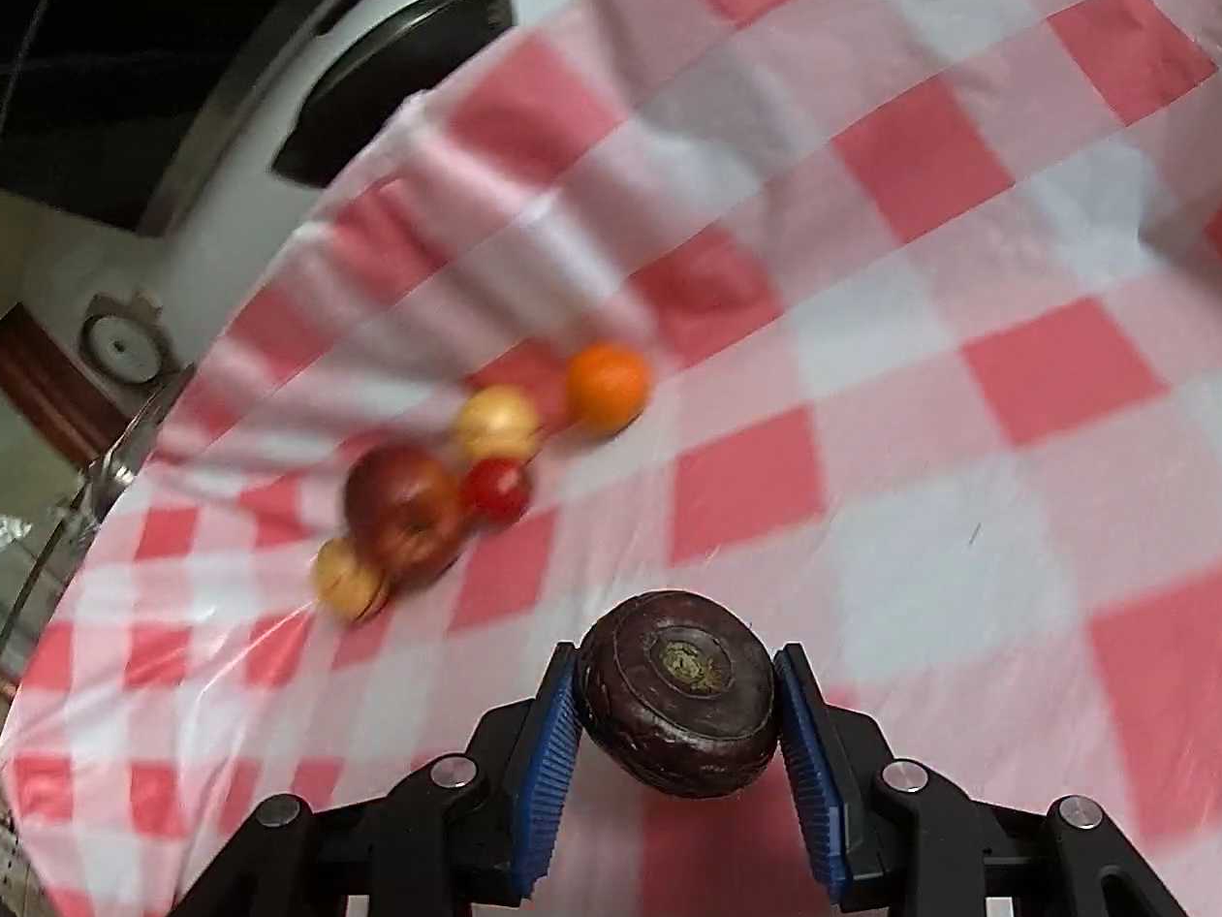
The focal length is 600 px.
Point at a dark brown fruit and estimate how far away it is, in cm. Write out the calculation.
Position in the image: (672, 674)
Endpoints: (579, 703), (772, 686)
Apparent span = √((772 - 579)² + (703 - 686)²) = 194 px
Actual span ≈ 3.5 cm
Distance = focal length · actual span / apparent span = 600 · 3.5 / 194 = 10.8 cm
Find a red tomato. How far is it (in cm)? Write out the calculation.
Position in the image: (493, 486)
Endpoints: (482, 517), (511, 460)
Apparent span = √((511 - 482)² + (517 - 460)²) = 64 px
Actual span ≈ 2.9 cm
Distance = focal length · actual span / apparent span = 600 · 2.9 / 64 = 27.2 cm
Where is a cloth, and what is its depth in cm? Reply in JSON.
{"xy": [1016, 227], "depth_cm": 18.1}
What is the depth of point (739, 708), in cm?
10.1
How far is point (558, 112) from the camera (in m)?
0.191
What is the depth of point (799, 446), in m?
0.195
